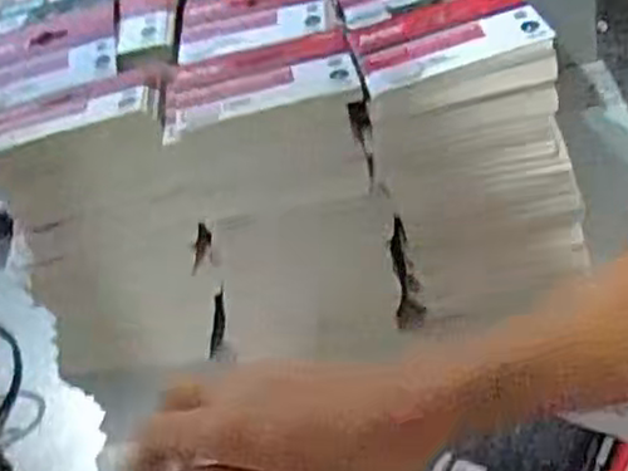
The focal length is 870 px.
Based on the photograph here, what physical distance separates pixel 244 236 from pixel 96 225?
0.269 feet

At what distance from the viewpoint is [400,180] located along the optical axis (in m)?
0.477

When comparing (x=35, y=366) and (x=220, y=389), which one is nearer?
(x=220, y=389)

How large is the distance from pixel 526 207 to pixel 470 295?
0.215ft

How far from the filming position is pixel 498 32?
0.465m

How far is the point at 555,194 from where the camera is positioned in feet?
1.577

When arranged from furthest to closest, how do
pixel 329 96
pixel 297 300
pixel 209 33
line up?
pixel 209 33 > pixel 297 300 > pixel 329 96

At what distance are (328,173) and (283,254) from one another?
5.7 cm

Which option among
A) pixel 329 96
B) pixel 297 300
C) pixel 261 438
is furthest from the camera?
pixel 297 300

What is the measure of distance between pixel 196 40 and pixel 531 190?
25.4 cm

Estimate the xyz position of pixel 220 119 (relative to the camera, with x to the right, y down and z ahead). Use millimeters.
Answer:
(-49, -62, 465)

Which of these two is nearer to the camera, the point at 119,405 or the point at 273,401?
the point at 273,401

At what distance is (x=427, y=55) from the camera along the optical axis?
0.462 metres

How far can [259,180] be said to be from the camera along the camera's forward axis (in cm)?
47.9

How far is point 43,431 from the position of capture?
52.5 cm

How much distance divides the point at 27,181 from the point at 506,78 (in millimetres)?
265

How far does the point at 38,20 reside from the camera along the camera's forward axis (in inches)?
25.28

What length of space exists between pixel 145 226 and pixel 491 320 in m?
0.212

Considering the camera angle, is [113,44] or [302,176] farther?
[113,44]

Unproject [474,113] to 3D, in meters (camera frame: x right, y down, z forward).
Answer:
(0.086, -0.066, 0.459)

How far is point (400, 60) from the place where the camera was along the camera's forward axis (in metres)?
0.466

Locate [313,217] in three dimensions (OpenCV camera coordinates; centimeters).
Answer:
(0.0, -1.0, 48.9)

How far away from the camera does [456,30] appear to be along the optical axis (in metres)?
0.471
